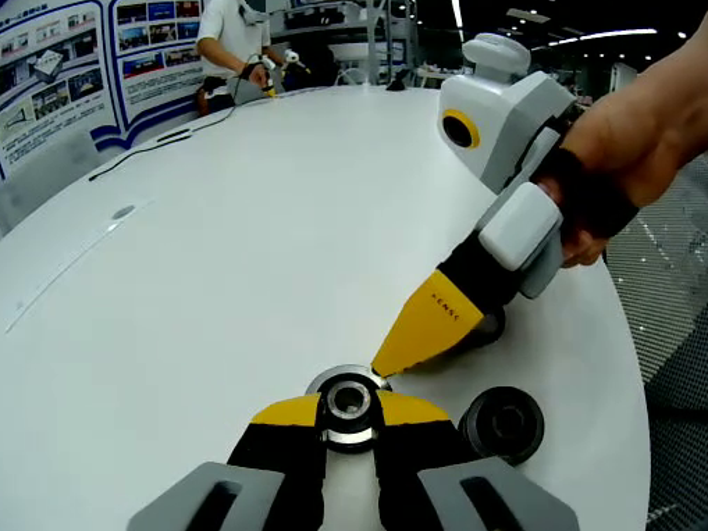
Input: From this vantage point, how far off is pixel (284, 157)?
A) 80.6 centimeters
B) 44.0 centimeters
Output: B
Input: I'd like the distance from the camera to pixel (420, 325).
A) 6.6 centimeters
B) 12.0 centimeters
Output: B
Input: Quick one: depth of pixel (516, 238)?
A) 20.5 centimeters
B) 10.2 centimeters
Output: B
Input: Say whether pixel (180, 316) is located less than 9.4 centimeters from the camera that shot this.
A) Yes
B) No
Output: B
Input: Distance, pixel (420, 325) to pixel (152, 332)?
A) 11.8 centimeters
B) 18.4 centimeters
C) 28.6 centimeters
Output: B
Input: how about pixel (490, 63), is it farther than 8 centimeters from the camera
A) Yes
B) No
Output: A
